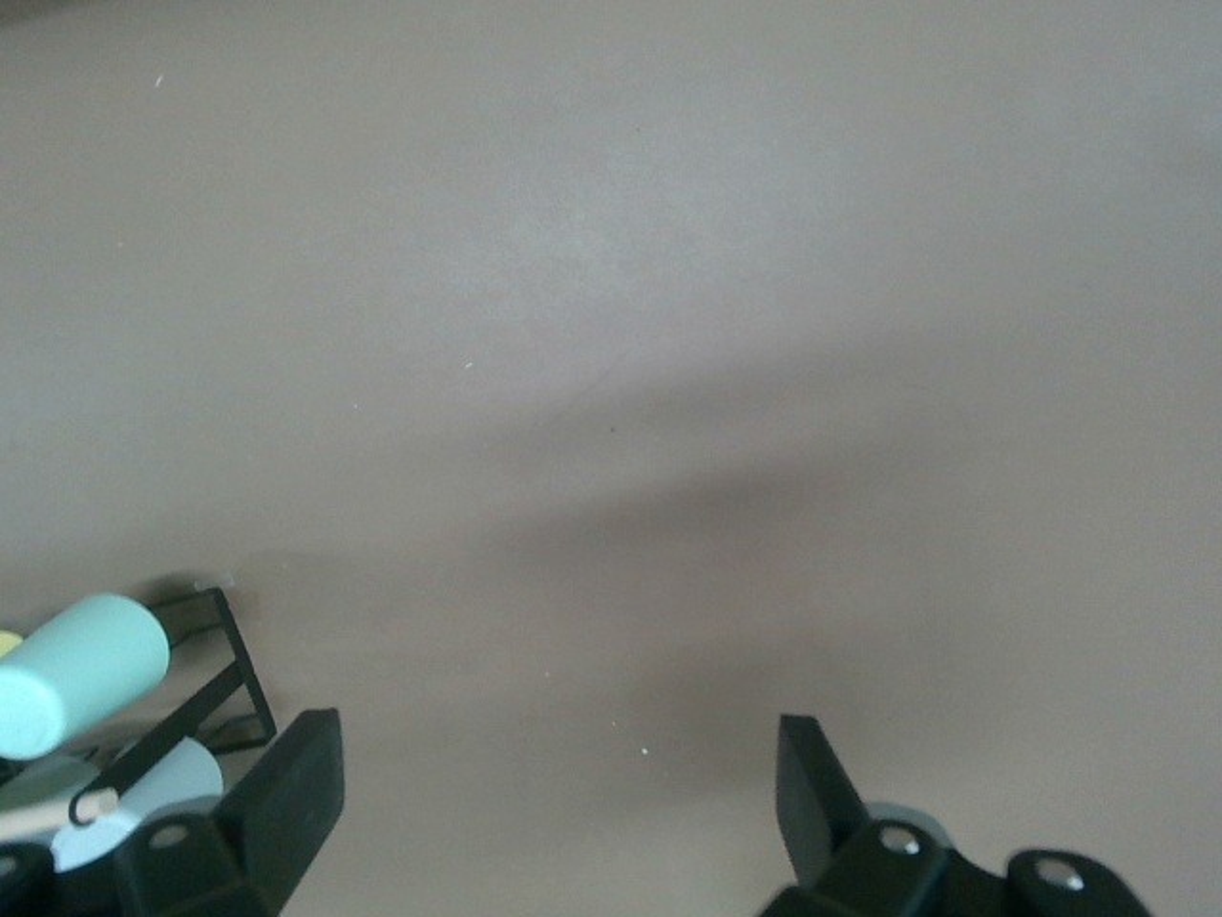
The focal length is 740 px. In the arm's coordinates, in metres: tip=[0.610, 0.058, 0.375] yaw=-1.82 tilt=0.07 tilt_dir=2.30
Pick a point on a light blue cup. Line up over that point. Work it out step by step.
Light blue cup: at (100, 654)
Spot straight below the gripper: (615, 455)
Offset right in the image ≈ -0.311 m
Offset up in the image ≈ -0.102 m
Image right, in the arm's axes = (cos(yaw), sin(yaw)) = (cos(-1.82), sin(-1.82)) = (-0.247, -0.969)
Image up, in the arm's axes = (-sin(yaw), cos(yaw)) = (0.969, -0.247)
Move = offset right · image right + offset up · image up = -0.311 · (-0.247, -0.969) + (-0.102) · (0.969, -0.247) = (-0.022, 0.327) m
New position = tip + move = (0.610, 0.058) + (-0.022, 0.327) = (0.588, 0.385) m
Distance to move = √((-0.022)² + 0.327²) = 0.328 m
Lined up before the move (within 0.02 m)? 0.328 ≥ 0.02, so no
